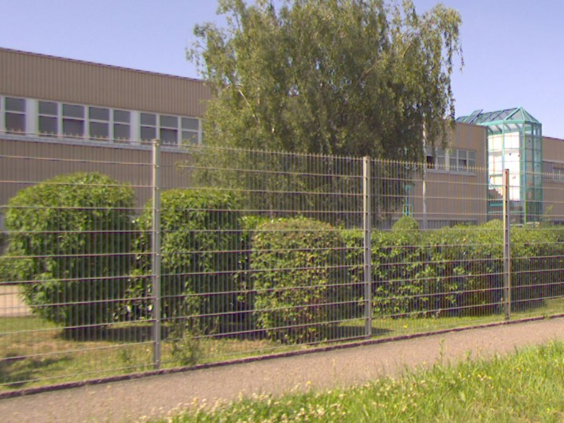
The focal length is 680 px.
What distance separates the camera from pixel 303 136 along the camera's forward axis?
60.5 feet

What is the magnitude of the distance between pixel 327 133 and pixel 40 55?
19629 millimetres

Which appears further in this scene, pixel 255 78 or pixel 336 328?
pixel 255 78

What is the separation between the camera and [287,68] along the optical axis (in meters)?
18.6

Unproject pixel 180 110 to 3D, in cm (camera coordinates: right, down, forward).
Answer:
(-543, -538, 3952)

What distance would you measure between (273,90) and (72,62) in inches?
726

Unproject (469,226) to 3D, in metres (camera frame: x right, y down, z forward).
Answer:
(3.96, 0.30, 13.95)

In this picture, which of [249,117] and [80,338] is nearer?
[80,338]

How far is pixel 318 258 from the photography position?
362 inches

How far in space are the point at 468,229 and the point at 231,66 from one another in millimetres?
10339

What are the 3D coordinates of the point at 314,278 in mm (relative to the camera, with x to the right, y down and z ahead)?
(451, 860, 9099)

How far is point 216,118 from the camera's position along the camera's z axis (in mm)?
21644

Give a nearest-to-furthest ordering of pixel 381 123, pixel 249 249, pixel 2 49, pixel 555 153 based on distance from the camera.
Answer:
pixel 249 249
pixel 381 123
pixel 2 49
pixel 555 153

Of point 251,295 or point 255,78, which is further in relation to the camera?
point 255,78

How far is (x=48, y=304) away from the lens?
895 cm

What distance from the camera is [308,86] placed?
18.2m

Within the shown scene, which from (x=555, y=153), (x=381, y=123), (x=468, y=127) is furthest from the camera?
(x=555, y=153)

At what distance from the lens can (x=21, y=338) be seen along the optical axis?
883 centimetres

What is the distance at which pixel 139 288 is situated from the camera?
1163 centimetres

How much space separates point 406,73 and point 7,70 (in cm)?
2313

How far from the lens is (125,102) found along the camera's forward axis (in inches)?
1487

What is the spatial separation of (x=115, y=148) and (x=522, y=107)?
110 ft

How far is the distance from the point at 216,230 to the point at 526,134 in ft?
161
